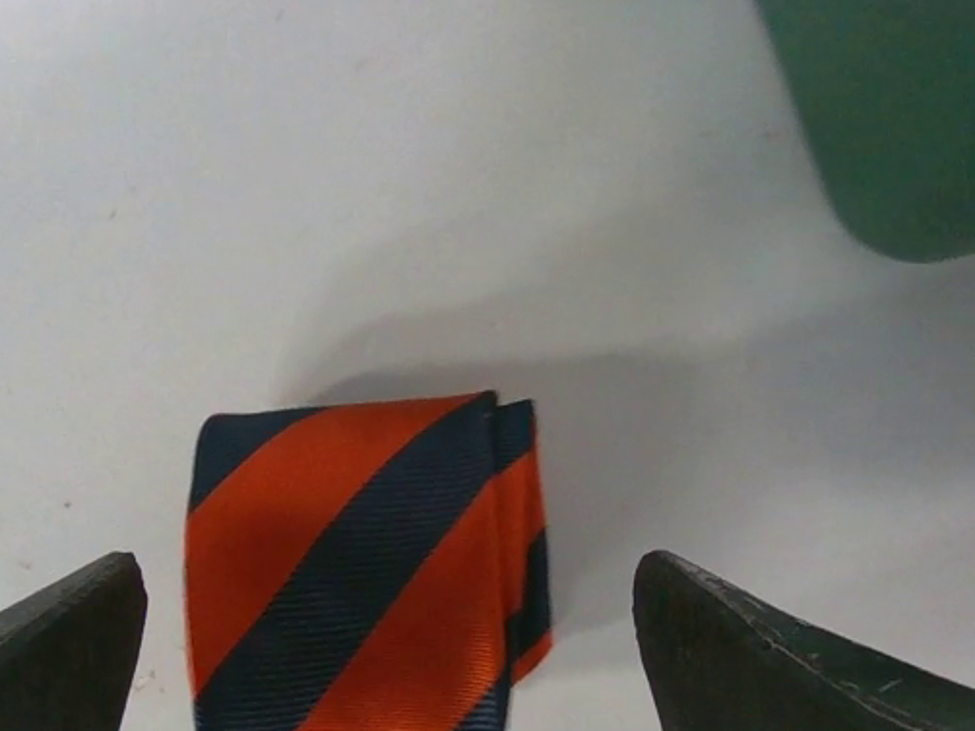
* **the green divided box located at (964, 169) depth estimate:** 15.1 centimeters
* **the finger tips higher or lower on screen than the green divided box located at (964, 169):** Lower
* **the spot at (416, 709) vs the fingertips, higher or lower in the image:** Lower
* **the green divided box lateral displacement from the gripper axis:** Right by 10.6 centimeters
